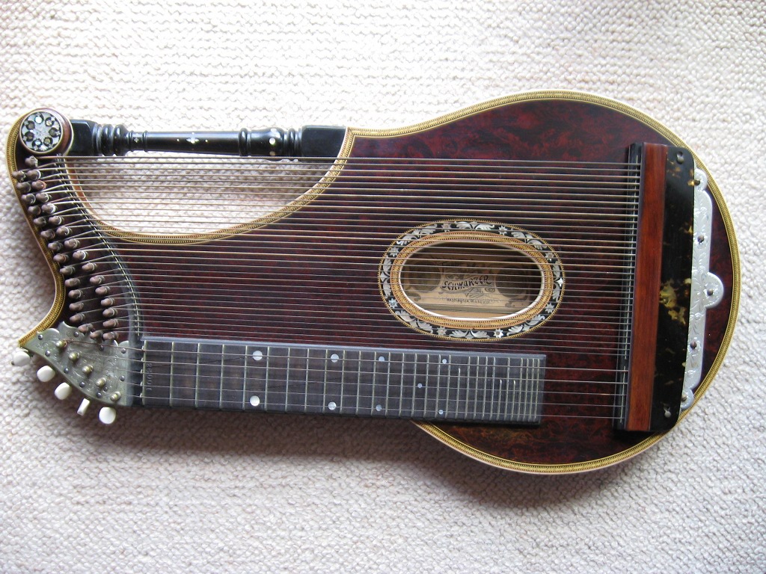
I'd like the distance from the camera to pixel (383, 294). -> Relative to the camera, pixel (383, 294) sits at a depth of 58.7 cm.
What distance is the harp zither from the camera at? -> As far as I can tell, the harp zither is 58.7 cm from the camera.
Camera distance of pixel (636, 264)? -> Pixel (636, 264) sits 57.9 cm from the camera.
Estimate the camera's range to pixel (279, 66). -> From the viewpoint of this photo, pixel (279, 66) is 63.8 cm away.
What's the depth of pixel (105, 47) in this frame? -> The depth at pixel (105, 47) is 63.8 cm.
